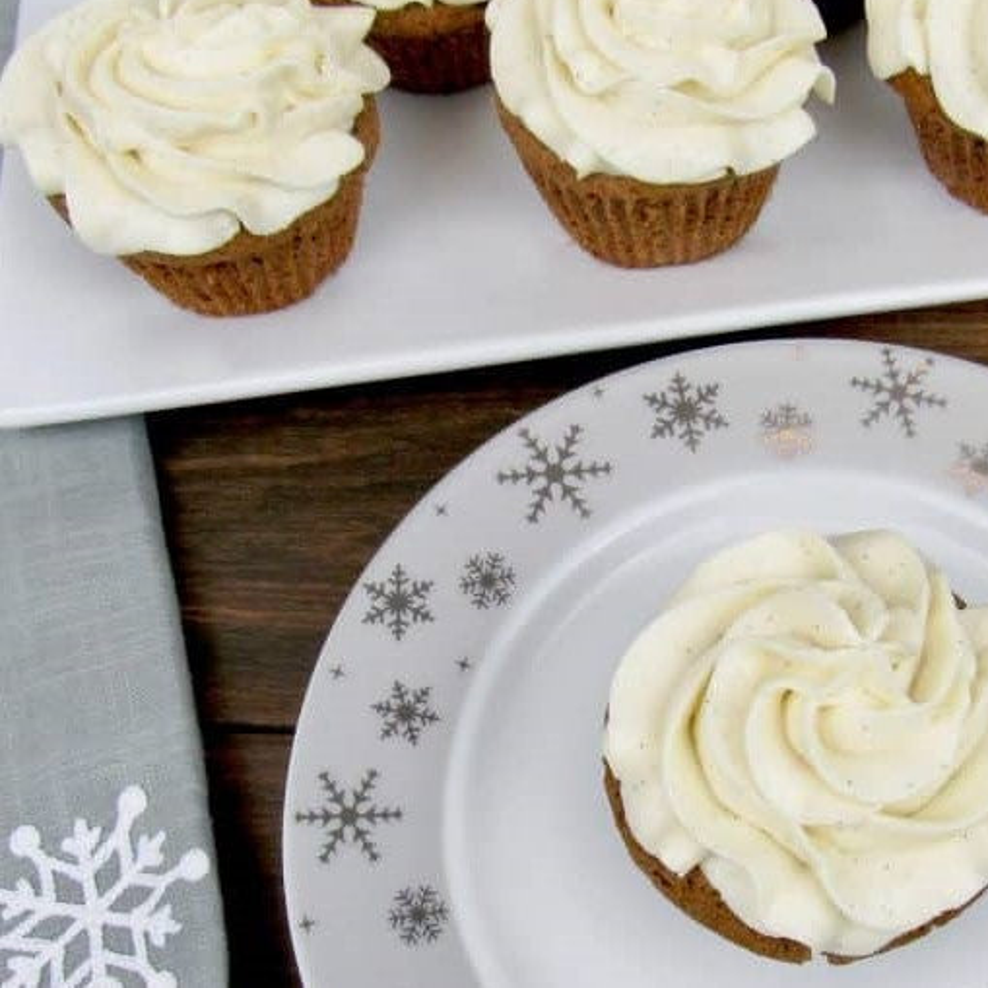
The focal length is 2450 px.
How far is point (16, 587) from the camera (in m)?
0.478
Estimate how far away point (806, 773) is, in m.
0.406
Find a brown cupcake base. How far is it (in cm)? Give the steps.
Location: (721, 913)
Edges: (627, 851), (907, 944)
Size in the image = √((907 − 627)² + (944 − 851)²) = 295 px
Actual size ≈ 5.0 cm
Depth = focal length × actual size ÷ size in the image = 2450 × 5.0 ÷ 295 = 41.5 cm
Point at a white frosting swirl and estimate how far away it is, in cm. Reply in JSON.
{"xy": [829, 738], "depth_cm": 40.9}
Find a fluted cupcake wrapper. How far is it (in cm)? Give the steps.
Location: (264, 257)
Edges: (167, 296), (362, 195)
Size in the image = √((362 − 167)² + (296 − 195)²) = 220 px
Actual size ≈ 4.4 cm
Depth = focal length × actual size ÷ size in the image = 2450 × 4.4 ÷ 220 = 49.0 cm
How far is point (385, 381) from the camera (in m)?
0.507
